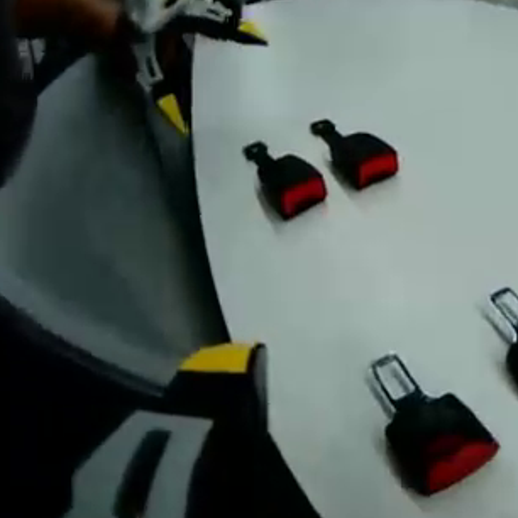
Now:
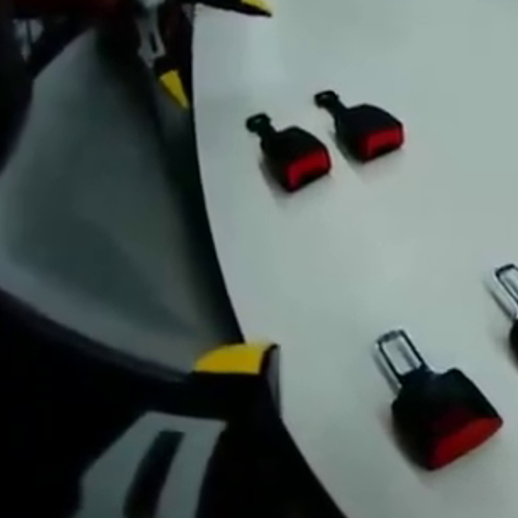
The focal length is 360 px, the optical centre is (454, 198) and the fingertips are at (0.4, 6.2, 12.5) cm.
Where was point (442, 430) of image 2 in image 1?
[437, 455]
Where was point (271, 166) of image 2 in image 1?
[268, 194]
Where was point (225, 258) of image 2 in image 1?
[222, 284]
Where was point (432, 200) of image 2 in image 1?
[426, 226]
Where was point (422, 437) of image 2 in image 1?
[417, 462]
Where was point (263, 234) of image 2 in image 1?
[260, 261]
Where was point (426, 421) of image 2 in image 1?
[421, 446]
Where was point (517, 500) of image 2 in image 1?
out of view
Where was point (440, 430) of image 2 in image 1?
[436, 455]
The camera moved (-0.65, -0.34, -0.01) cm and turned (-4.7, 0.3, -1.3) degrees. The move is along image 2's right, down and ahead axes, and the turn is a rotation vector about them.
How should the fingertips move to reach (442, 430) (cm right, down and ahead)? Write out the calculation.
Same point in image 1: (437, 455)
Lens distortion: too large to triangulate
Depth by eye ≈ 15.7 cm
Right of the camera ≈ -0.6 cm
Down from the camera ≈ 12.0 cm
From the fingertips = (right, down, depth) - fingertips = (-0.6, 12.0, 15.7) - (0.4, 6.2, 12.5) = (-1.0, 5.8, 3.2) cm
Would the fingertips close on that exact spot? no
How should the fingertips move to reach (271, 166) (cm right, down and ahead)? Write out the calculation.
Same point in image 1: (268, 194)
Lens distortion: too large to triangulate
Depth by eye ≈ 30.4 cm
Right of the camera ≈ -17.1 cm
Down from the camera ≈ -2.9 cm
From the fingertips = (right, down, depth) - fingertips = (-17.1, -2.9, 30.4) - (0.4, 6.2, 12.5) = (-17.5, -9.1, 17.9) cm
Would the fingertips close on that exact spot? no
